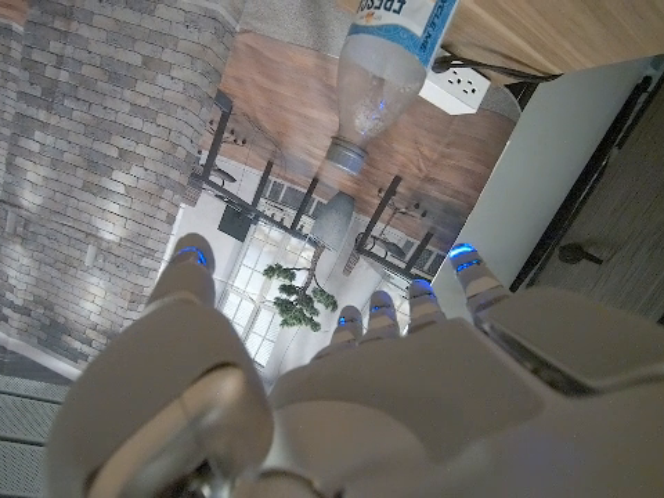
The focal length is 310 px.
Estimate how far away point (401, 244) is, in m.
0.69
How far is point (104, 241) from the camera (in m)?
0.59
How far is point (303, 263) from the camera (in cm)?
68.0
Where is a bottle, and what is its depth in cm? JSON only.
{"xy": [399, 28], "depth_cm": 19.8}
